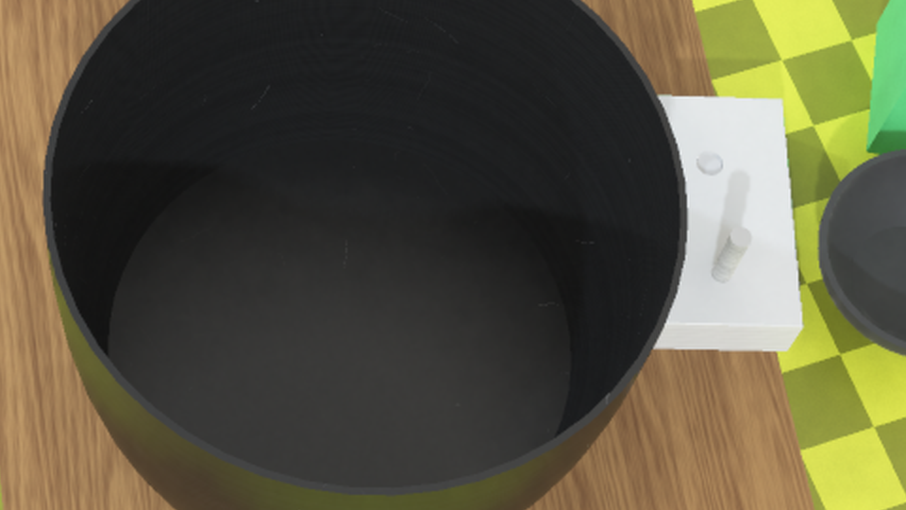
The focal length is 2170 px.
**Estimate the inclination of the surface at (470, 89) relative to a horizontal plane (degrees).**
around 81°

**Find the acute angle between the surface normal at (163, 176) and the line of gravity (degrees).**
around 74°

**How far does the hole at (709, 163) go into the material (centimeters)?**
around 0.3 centimetres

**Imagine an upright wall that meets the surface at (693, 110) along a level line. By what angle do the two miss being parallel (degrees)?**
around 90°

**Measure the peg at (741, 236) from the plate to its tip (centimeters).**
around 3.1 centimetres

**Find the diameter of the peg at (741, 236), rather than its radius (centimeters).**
around 0.8 centimetres

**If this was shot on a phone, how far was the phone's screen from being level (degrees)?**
around 27°

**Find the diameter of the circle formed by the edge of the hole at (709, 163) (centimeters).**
around 1.1 centimetres

